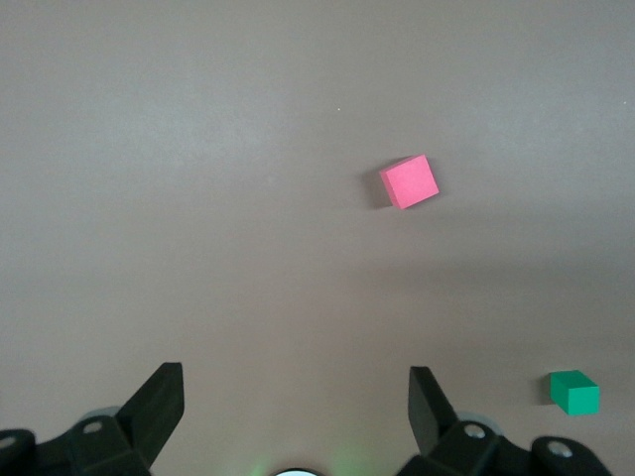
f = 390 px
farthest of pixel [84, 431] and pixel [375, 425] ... Pixel [375, 425].
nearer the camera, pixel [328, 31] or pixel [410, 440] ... Pixel [328, 31].
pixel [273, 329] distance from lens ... 0.651 m.
